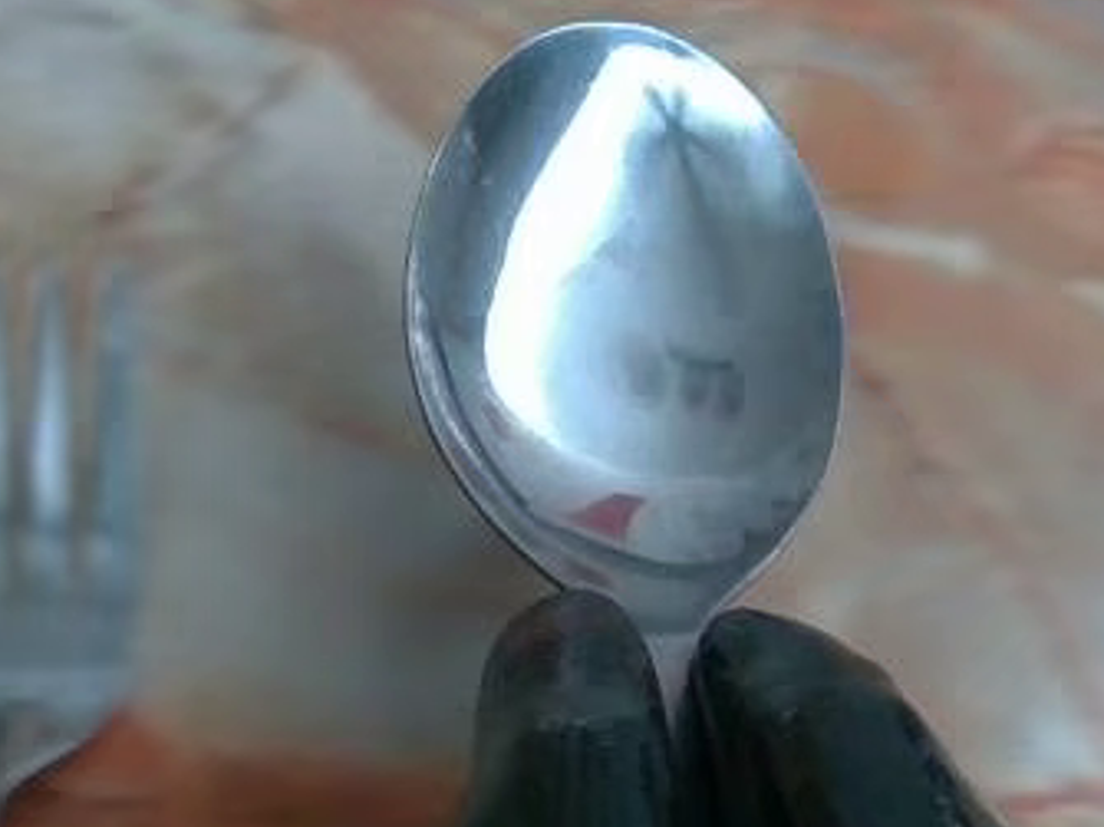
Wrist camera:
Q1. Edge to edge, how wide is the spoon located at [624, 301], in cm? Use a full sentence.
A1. Measured across, the spoon located at [624, 301] comes to 4.9 cm.

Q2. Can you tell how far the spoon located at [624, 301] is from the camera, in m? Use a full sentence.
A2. The spoon located at [624, 301] is at a depth of 0.126 m.

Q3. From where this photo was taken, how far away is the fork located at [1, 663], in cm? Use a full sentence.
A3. The fork located at [1, 663] is at a depth of 11.6 cm.

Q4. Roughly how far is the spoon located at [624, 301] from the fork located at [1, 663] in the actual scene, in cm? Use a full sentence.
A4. A straight line from the spoon located at [624, 301] to the fork located at [1, 663] would be 6.6 cm long.

